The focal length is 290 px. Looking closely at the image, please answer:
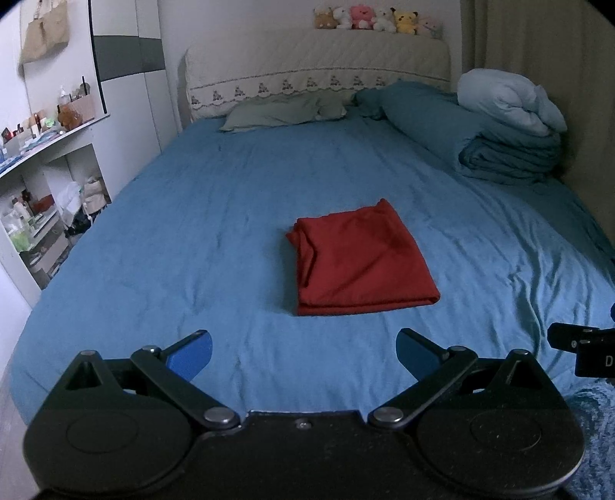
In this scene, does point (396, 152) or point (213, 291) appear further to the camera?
point (396, 152)

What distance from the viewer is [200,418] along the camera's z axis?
0.184 feet

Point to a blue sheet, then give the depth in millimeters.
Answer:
(200, 215), 616 millimeters

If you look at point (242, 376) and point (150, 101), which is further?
point (150, 101)

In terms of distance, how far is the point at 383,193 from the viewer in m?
0.696

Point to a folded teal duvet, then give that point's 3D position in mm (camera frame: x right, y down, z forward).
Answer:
(480,149), at (551, -359, 733)

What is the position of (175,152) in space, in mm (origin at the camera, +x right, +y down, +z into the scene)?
(-594, -486, 1088)

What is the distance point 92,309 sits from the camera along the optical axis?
14.29 inches

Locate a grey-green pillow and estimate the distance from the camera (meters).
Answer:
(276, 115), 1.379 meters

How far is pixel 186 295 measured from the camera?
0.397 meters

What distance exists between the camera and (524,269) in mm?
437

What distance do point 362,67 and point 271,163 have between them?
1256mm

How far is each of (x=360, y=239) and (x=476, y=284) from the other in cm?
21.9

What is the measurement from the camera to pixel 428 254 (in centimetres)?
47.6

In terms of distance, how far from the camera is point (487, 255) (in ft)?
1.561

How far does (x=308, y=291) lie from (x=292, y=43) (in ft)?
5.828

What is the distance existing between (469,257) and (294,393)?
399 mm

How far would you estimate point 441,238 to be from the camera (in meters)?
0.521

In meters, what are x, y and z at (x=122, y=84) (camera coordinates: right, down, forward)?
(-0.922, -0.876, 0.954)

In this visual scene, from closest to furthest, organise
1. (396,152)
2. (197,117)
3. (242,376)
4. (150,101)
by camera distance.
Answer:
(242,376), (396,152), (150,101), (197,117)
